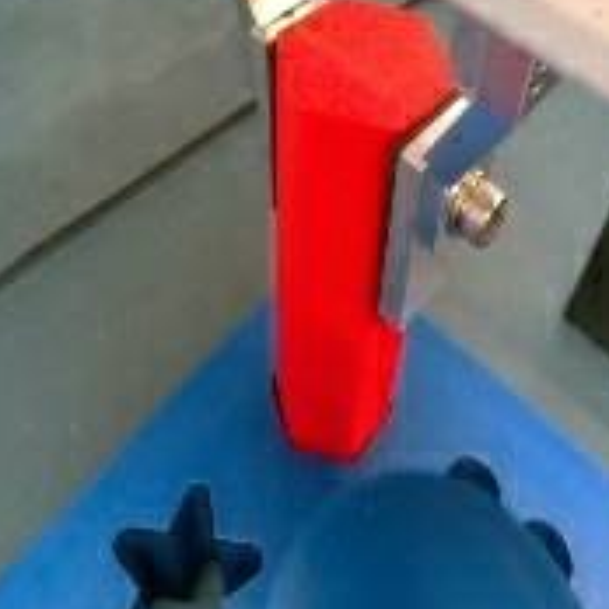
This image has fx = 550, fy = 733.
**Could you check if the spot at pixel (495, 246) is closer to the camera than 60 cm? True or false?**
True.

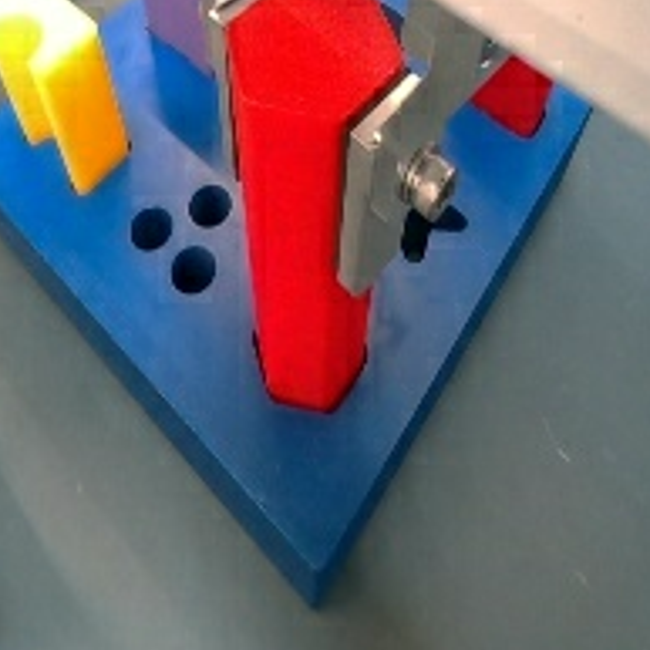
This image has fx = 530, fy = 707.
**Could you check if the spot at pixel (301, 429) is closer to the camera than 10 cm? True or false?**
False.

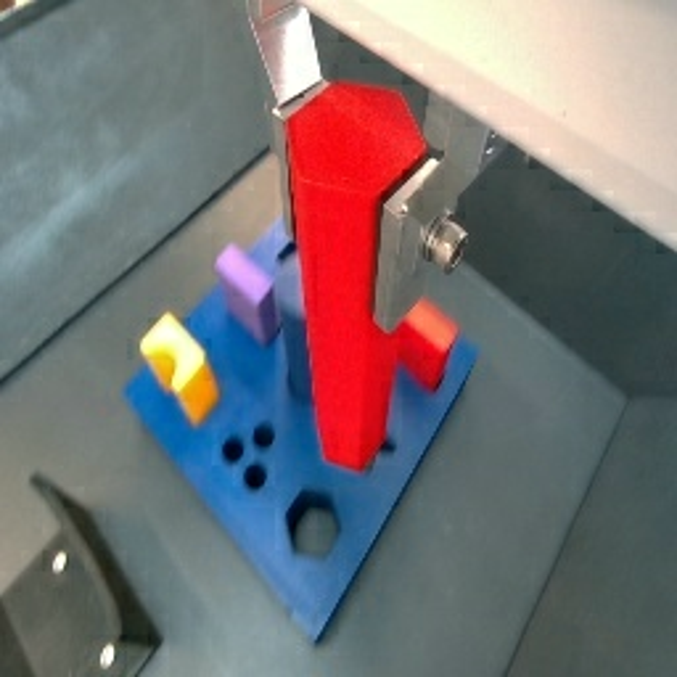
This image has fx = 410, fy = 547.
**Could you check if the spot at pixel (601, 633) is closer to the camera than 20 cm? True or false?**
False.

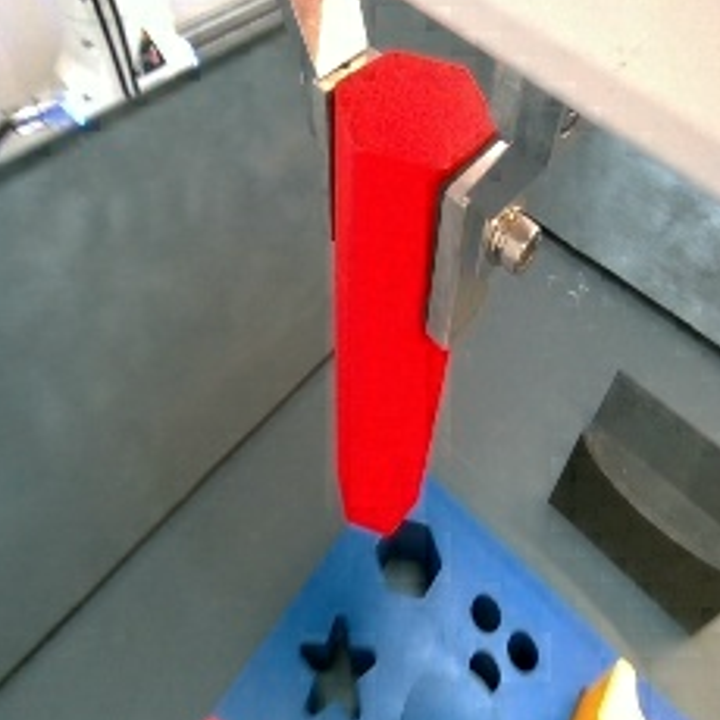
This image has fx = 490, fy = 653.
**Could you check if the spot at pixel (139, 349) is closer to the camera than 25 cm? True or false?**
False.

